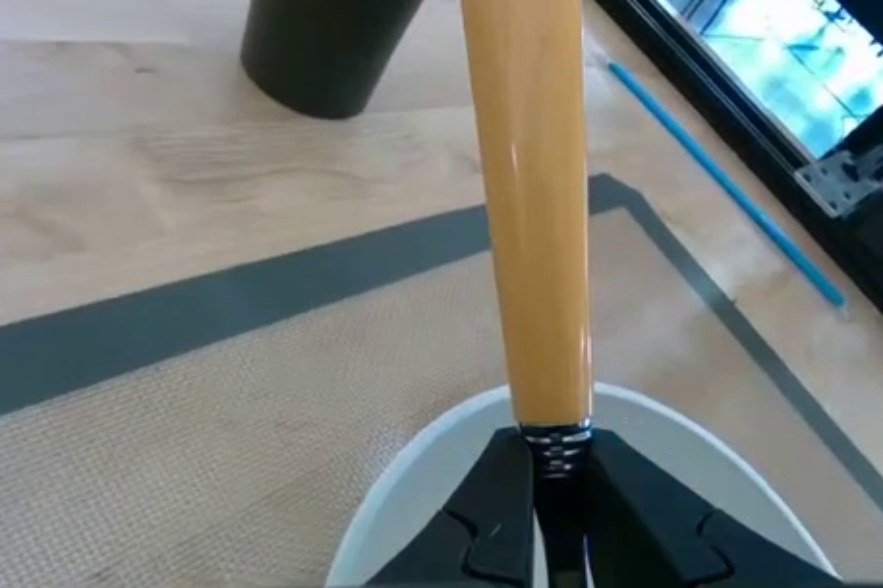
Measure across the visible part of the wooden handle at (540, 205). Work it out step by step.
Physical size ≈ 1.5 cm
Opposite edges: (487, 207), (586, 204)
Size in the image = √((586 - 487)² + (207 - 204)²) = 99 px
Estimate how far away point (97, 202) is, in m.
0.200
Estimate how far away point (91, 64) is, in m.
0.230
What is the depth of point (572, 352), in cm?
9.5
